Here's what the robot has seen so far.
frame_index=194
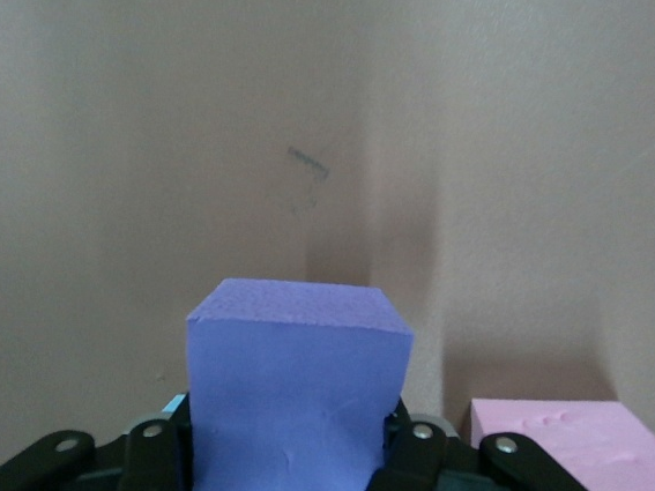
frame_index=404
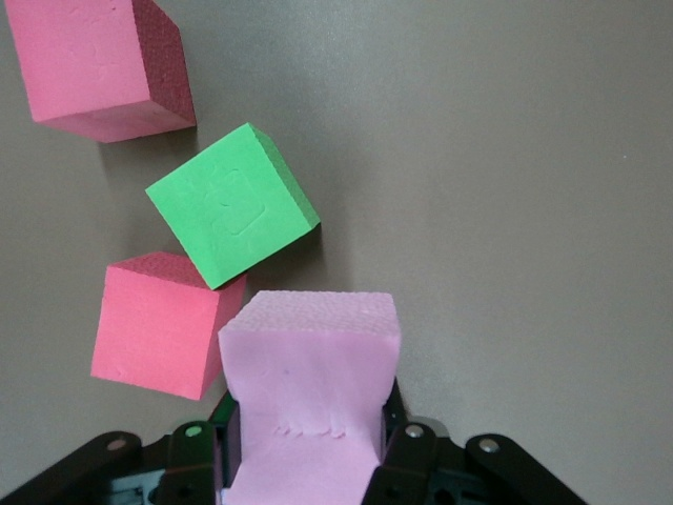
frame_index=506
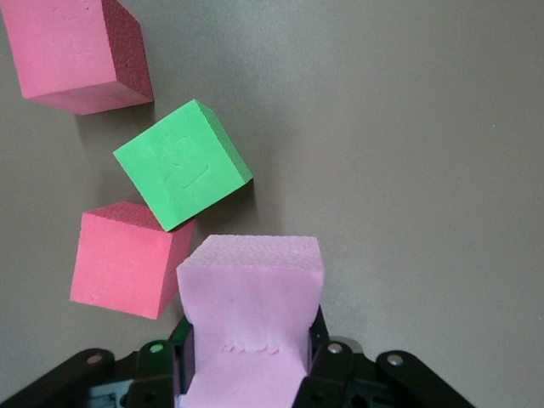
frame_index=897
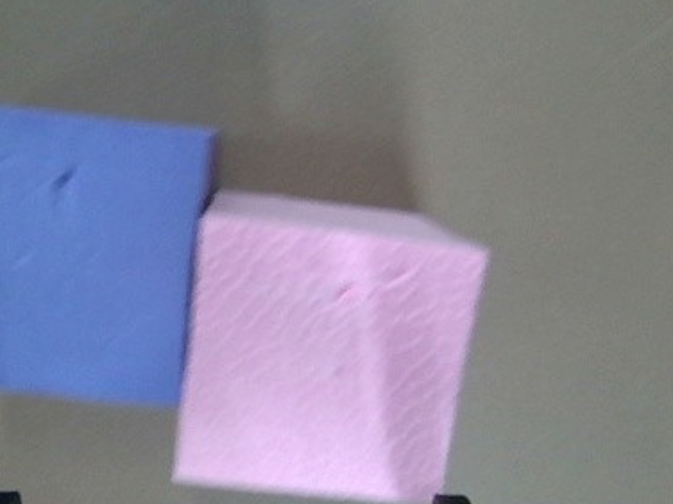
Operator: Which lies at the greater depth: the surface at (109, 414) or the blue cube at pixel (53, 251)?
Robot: The surface at (109, 414).
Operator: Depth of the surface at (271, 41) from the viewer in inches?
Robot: 7.7 inches.
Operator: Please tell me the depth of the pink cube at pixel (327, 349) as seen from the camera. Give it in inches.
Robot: 5.8 inches.
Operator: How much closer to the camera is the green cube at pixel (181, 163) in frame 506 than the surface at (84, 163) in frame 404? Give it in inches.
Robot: 2.1 inches.
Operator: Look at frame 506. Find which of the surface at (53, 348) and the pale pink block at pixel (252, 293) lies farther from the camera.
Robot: The surface at (53, 348).
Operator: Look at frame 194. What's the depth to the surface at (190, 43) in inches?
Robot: 7.3 inches.
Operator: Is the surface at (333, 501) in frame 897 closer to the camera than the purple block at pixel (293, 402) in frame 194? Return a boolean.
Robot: False
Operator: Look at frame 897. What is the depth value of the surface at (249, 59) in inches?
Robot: 7.7 inches.
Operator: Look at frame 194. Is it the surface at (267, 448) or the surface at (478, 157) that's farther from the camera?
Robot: The surface at (478, 157).
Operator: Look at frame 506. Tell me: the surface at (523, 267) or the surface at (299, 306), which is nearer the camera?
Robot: The surface at (299, 306).
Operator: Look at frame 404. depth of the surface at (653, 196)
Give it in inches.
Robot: 10.1 inches.
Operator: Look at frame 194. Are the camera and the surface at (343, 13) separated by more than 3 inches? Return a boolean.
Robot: True
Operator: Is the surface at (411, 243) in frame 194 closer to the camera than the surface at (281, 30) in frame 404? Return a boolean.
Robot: True
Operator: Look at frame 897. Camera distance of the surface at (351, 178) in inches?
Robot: 8.1 inches.
